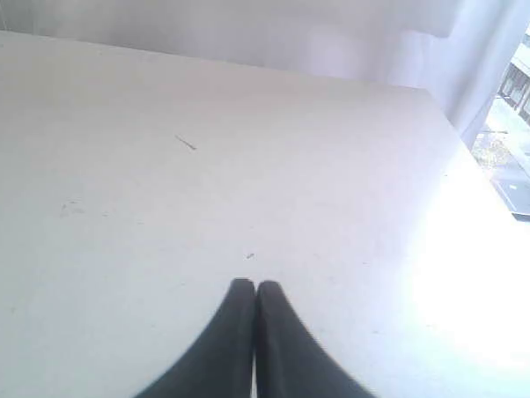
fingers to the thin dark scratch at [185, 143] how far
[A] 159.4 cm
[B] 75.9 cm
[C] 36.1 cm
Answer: C
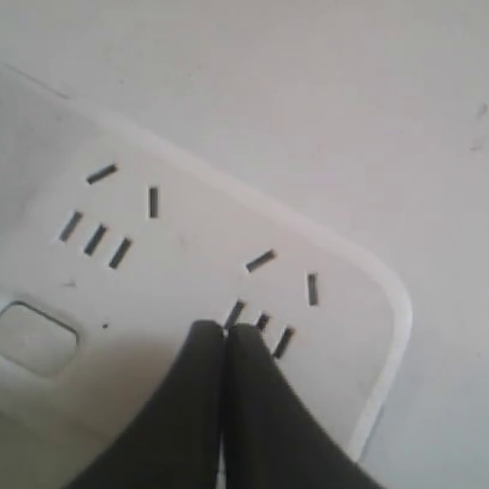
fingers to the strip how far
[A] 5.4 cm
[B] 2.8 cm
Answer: A
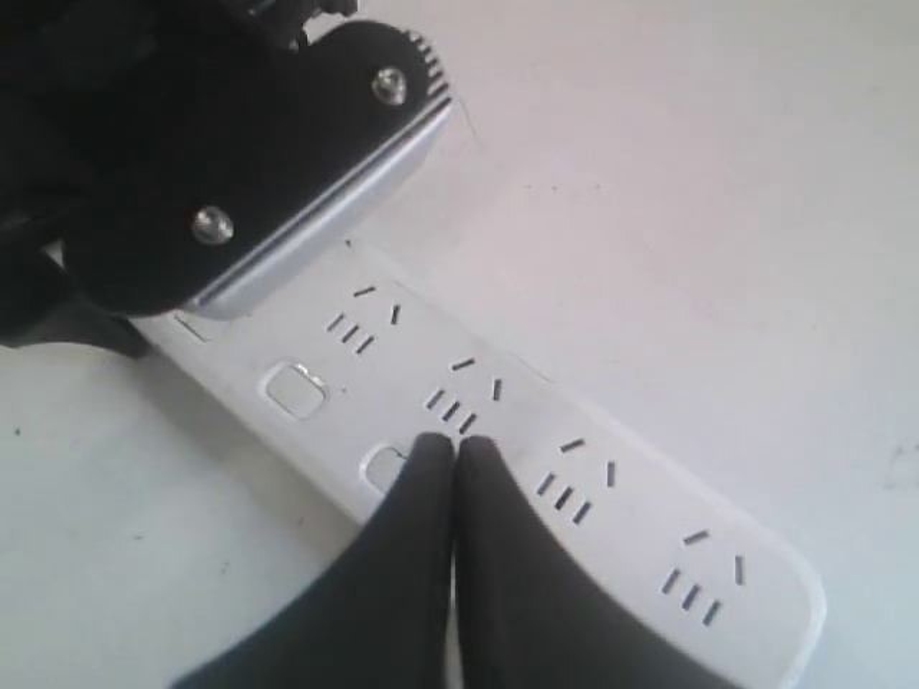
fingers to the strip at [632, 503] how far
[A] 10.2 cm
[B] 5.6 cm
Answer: A
